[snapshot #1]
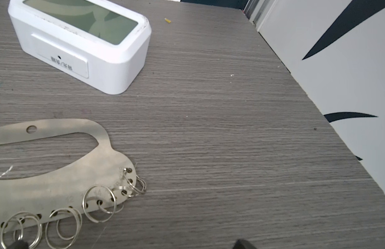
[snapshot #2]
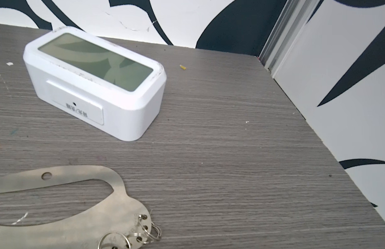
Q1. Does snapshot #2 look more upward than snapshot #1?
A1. Yes

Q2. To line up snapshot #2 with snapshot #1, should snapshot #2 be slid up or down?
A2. Up

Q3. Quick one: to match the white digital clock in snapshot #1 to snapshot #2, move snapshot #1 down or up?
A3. Down

